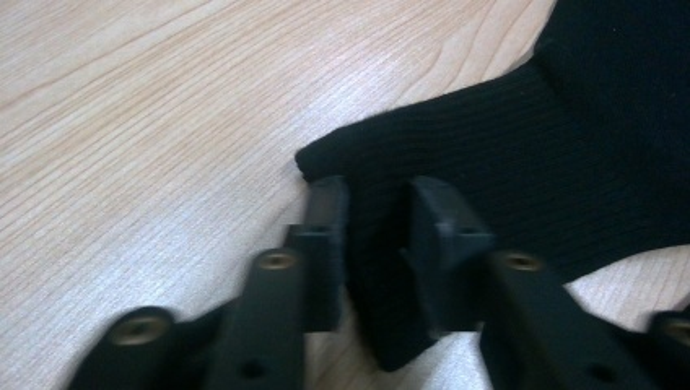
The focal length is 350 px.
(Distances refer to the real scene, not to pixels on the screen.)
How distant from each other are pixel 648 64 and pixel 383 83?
106mm

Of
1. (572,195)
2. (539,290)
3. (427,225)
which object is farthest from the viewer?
(572,195)

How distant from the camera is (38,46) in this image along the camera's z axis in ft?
0.43

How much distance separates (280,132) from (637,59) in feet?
0.47

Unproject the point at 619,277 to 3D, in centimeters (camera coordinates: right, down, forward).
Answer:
(8.4, 2.5, 10.8)

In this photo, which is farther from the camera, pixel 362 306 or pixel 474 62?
pixel 474 62

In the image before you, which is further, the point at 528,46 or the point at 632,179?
the point at 528,46

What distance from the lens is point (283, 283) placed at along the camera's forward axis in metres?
0.06

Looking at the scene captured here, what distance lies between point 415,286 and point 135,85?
0.389 ft

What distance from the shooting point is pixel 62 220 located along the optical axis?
0.11m

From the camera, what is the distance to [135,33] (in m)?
0.14

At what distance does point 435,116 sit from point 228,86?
75 millimetres

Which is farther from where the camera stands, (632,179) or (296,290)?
(632,179)

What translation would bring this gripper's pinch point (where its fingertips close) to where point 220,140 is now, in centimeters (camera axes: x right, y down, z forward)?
(-5.2, -2.6, 0.7)

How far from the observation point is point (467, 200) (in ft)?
0.34

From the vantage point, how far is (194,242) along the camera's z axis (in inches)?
4.24

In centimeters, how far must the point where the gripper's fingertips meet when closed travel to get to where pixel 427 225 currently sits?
3.1

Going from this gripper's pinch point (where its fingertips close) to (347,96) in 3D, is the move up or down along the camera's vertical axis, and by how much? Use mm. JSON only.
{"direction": "up", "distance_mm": 44}

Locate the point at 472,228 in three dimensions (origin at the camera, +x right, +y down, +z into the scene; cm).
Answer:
(2.7, 0.7, 7.4)

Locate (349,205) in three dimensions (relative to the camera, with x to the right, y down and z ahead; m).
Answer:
(0.001, 0.003, 0.098)

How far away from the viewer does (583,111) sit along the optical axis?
0.12 meters

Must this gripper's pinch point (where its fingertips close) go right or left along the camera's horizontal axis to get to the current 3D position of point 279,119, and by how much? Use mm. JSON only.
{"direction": "left", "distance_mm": 33}

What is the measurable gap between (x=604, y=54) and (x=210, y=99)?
15.4cm

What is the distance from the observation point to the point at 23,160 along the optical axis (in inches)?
4.48

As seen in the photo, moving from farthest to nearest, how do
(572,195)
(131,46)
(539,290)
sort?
(131,46) > (572,195) > (539,290)

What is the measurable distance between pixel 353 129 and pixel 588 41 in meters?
0.11

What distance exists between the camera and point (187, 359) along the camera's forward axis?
56 millimetres
